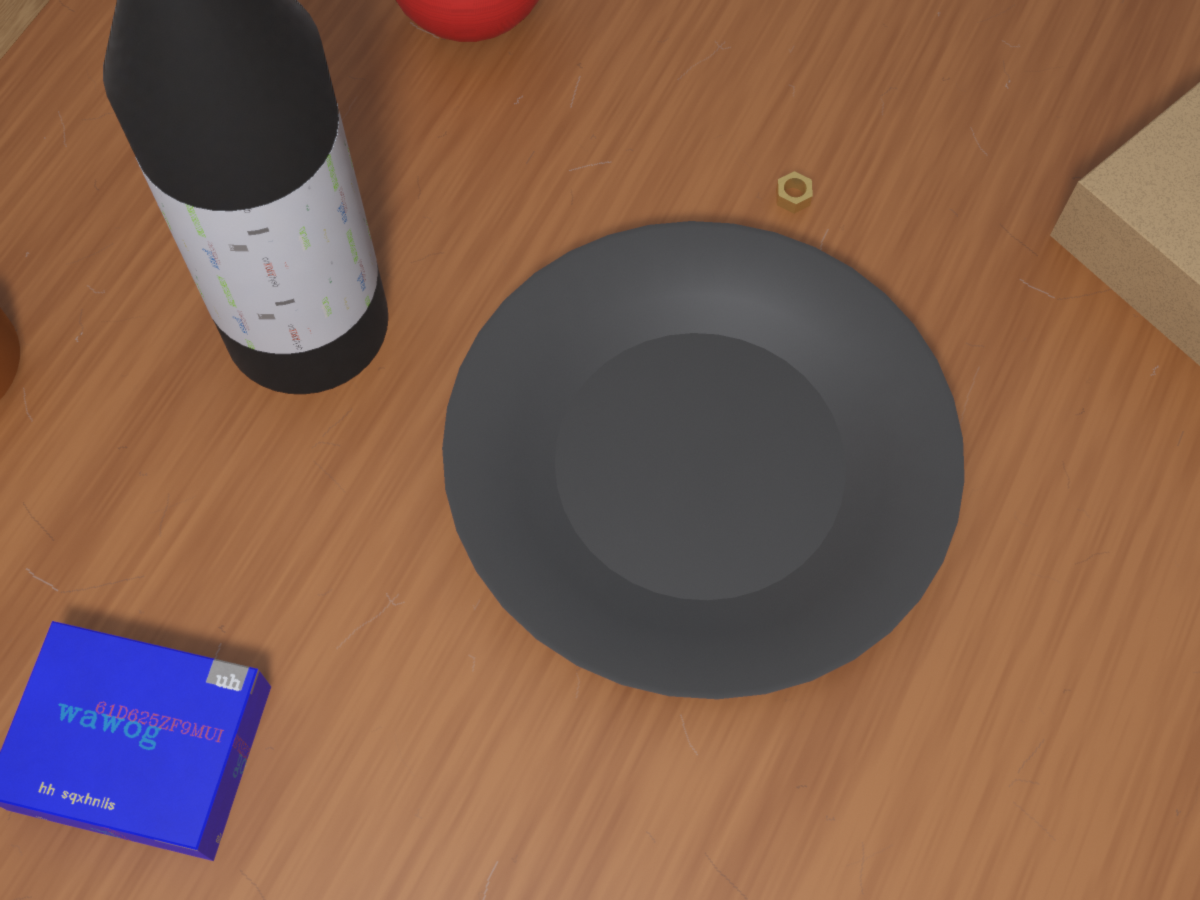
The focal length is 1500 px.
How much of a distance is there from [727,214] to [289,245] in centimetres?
23.5

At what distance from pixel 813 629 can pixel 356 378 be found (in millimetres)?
233

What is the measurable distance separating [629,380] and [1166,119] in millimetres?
273

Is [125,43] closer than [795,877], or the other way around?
[125,43]

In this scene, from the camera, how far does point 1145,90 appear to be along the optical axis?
74.5 cm

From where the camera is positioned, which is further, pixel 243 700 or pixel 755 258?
pixel 755 258

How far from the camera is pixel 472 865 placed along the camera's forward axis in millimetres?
591

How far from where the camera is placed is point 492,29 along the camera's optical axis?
28.45 inches

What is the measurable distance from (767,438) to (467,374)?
0.135 meters

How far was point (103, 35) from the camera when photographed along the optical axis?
2.476ft

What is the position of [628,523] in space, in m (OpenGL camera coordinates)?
(0.012, -0.032, -0.646)

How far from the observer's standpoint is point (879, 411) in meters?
0.661

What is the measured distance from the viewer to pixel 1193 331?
2.199 feet

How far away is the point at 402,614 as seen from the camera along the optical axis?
2.076 feet

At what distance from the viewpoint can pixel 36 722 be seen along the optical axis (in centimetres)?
58.4

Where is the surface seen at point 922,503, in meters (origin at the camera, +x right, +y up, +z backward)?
(0.137, -0.023, -0.636)

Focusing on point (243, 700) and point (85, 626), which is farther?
point (85, 626)
